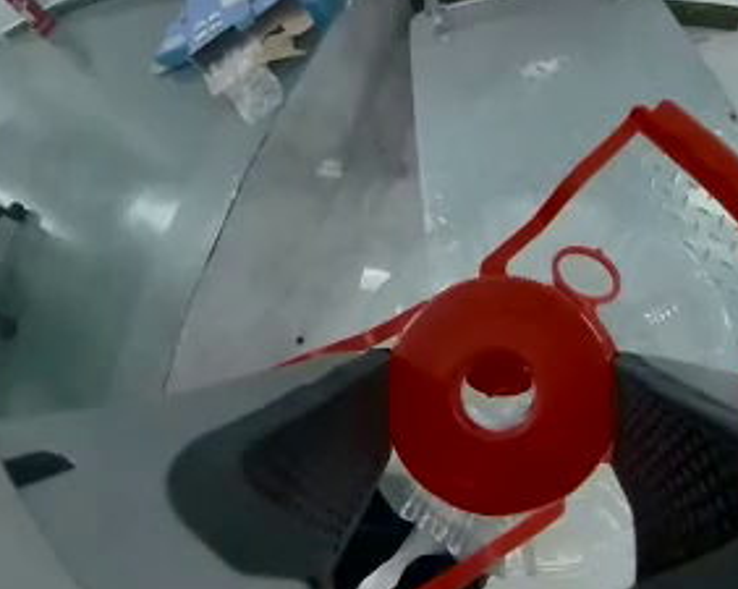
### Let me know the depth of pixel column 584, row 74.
23.9 in

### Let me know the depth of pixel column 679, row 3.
24.2 in

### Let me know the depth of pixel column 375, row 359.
4.1 in

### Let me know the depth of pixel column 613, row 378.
3.4 in

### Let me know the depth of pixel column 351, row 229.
38.4 in

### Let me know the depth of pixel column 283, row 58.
31.5 in

